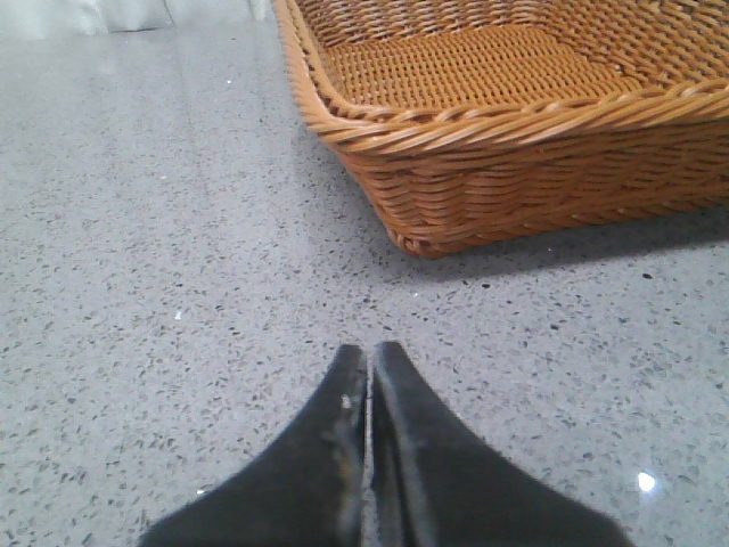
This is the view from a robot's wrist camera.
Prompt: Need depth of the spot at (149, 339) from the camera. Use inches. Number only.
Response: 7.8

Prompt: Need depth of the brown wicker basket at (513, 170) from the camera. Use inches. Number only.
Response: 7.3

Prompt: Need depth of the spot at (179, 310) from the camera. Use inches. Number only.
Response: 8.2

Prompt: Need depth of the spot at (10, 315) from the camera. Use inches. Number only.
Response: 8.4

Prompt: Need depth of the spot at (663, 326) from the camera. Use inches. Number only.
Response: 7.4

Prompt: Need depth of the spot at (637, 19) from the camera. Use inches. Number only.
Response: 13.8

